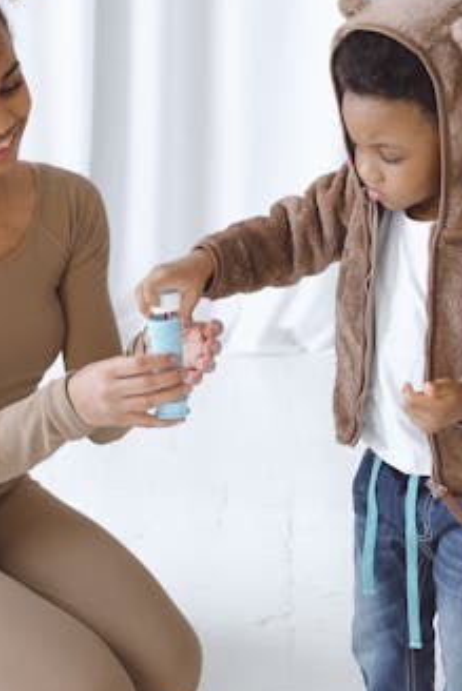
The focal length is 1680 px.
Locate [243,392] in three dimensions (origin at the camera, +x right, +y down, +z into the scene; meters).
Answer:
(0.03, 0.10, 3.44)

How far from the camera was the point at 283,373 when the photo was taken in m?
3.57

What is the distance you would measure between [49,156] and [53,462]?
0.96m

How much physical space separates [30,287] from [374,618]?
592 mm

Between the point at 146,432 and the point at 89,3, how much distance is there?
3.30 ft

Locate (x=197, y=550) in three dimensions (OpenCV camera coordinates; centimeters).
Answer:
(-5, 32, 265)

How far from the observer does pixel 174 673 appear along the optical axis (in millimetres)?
2118

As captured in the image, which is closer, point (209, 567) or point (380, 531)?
point (380, 531)

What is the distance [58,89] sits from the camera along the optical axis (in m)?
3.70

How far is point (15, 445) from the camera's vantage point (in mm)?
1896

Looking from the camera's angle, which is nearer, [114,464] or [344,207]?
[344,207]

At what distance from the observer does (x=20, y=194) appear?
7.00ft

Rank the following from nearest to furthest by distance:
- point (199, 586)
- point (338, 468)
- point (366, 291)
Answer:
1. point (366, 291)
2. point (199, 586)
3. point (338, 468)

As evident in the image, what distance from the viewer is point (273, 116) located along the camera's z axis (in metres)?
3.76

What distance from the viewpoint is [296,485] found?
2917 millimetres

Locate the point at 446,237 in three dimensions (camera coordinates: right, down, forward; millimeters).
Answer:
(216, -109, 1693)

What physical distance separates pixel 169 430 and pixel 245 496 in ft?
1.20

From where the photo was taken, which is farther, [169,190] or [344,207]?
[169,190]

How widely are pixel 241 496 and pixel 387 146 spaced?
1.29 m

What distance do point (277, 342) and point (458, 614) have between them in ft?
6.47

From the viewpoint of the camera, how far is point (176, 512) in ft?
9.20

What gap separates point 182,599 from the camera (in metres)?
2.49

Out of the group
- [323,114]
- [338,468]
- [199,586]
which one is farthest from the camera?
[323,114]
